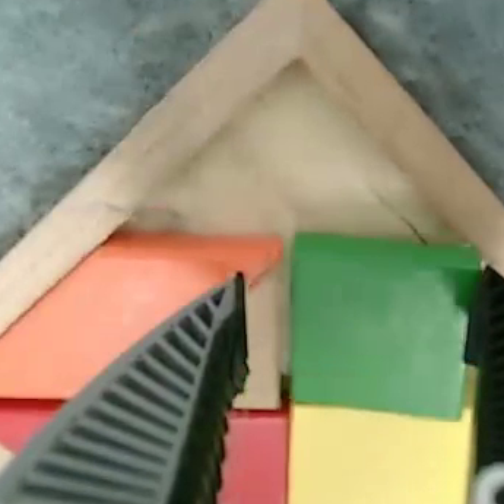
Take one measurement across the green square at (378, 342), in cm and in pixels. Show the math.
True size ≈ 3.5 cm
Edge pixels: (372, 408), (388, 239)
Size in pixels = √((388 - 372)² + (408 - 239)²) = 170 px
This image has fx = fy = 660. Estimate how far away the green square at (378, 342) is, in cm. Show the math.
Depth = focal length · true size / size in pixels = 660 · 3.5 / 170 = 13.6 cm
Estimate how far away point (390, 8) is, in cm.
11.9
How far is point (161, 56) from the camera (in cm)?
12.0
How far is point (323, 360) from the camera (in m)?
0.130
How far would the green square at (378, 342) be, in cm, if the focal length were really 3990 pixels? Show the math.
Depth = focal length · true size / size in pixels = 3990 · 3.5 / 170 = 82.1 cm
